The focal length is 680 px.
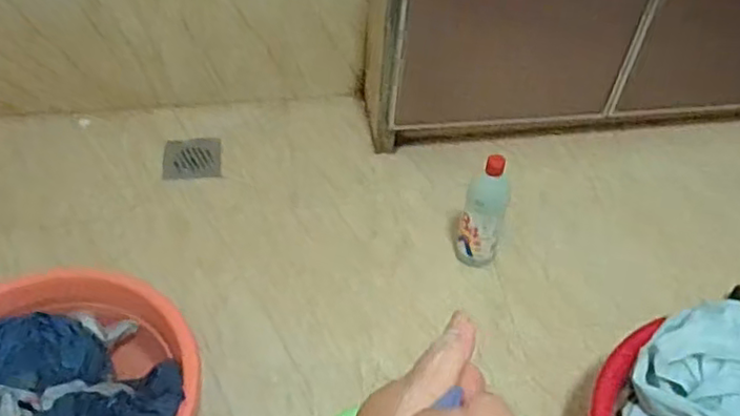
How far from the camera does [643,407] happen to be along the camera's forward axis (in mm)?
746

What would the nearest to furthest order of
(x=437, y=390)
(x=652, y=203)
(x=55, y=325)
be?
(x=437, y=390), (x=55, y=325), (x=652, y=203)

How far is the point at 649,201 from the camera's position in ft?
3.728

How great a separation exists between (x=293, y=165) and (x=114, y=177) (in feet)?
0.999

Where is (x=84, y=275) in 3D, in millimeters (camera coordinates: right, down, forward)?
(-356, 85, 841)

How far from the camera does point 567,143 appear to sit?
4.039ft

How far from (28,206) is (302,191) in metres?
0.444

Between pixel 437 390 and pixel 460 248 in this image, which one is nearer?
pixel 437 390

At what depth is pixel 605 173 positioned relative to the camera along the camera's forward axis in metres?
1.184

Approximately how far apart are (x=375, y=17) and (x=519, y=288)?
510 mm

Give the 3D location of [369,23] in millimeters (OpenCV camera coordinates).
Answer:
(-1, -313, 1157)

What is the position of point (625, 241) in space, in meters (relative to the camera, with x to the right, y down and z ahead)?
(0.400, 0.052, 1.068)

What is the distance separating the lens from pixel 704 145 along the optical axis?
1.226 metres

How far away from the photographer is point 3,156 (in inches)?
45.75

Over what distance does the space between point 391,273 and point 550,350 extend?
24.8cm

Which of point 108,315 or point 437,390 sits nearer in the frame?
point 437,390

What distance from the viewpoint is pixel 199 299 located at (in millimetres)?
981

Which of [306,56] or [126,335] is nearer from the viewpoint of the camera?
[126,335]

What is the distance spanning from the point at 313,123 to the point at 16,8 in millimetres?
498

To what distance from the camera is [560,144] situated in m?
1.230

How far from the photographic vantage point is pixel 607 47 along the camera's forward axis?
1.064 meters

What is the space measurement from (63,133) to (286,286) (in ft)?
1.741

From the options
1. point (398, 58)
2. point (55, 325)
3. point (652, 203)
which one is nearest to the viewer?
point (55, 325)
